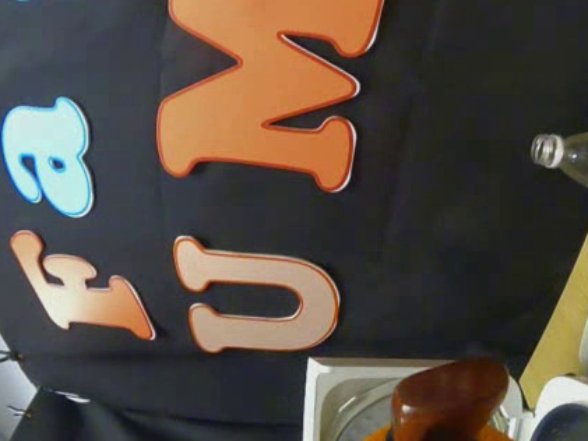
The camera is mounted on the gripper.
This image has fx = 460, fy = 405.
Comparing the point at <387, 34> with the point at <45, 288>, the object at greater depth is the point at <45, 288>.
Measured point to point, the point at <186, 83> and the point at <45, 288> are 63.1 cm apart.
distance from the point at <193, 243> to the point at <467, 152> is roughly 47.1 cm
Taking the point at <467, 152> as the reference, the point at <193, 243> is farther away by 14.8 cm.
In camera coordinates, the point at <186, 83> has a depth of 61.7 cm.
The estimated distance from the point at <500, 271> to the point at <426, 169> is 25.3 cm.
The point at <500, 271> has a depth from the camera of 70.5 cm.
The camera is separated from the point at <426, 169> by 63.4 cm.
